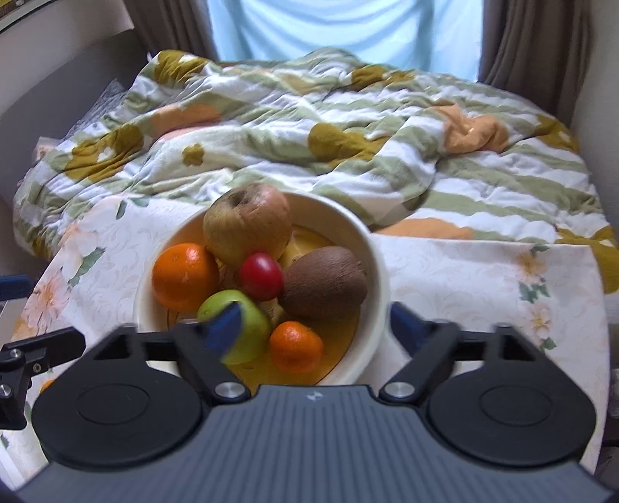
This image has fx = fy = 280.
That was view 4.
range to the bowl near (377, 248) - 8.1 in
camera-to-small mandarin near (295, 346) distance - 6.6 in
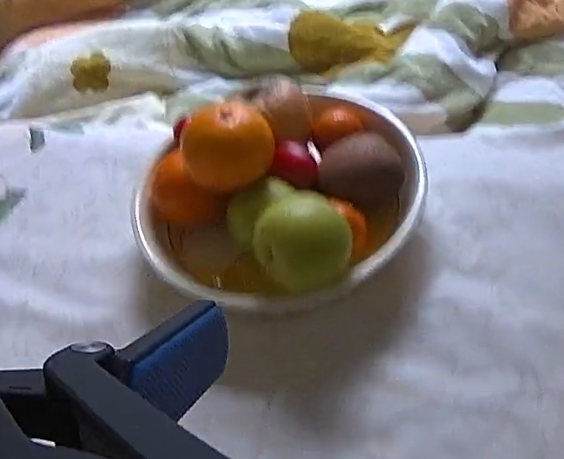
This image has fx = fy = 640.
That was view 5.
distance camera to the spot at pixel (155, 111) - 34.0 in
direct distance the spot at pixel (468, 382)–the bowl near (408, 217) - 4.2 in
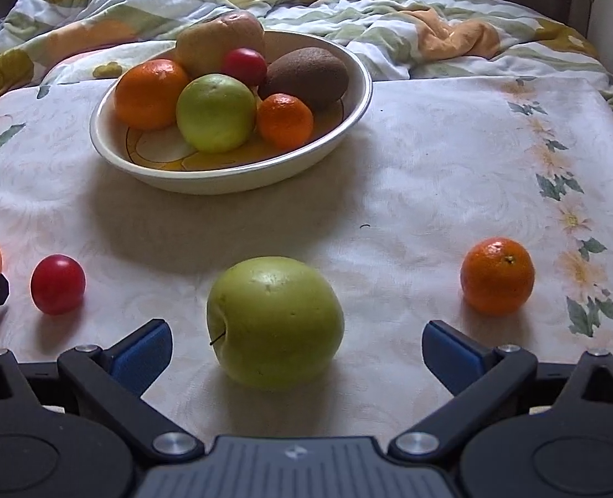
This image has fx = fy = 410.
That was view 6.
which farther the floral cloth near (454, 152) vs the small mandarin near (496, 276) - the floral cloth
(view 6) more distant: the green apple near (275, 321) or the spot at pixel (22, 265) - the spot at pixel (22, 265)
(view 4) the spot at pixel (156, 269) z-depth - 8.0 in
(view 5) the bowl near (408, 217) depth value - 15.5 in
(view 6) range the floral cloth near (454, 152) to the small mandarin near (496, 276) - 4.8 in
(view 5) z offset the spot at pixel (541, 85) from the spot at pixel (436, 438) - 18.6 in
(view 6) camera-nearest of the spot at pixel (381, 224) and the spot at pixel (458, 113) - the spot at pixel (381, 224)
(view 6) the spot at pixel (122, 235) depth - 9.0 in
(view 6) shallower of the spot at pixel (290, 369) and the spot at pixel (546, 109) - the spot at pixel (290, 369)
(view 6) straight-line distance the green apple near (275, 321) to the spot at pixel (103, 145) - 6.7 in
